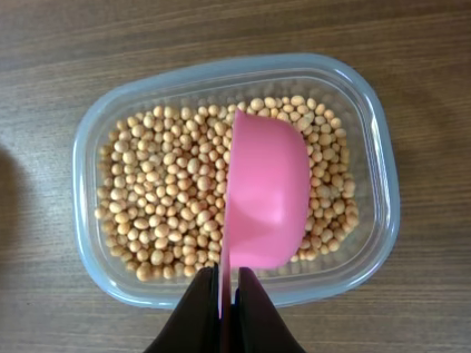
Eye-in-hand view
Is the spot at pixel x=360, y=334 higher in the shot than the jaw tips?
no
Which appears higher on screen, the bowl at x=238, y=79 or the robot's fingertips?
the bowl at x=238, y=79
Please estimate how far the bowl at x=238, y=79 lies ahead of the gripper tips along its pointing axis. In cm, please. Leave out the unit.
11.1
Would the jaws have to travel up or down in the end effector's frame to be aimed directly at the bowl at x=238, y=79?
up
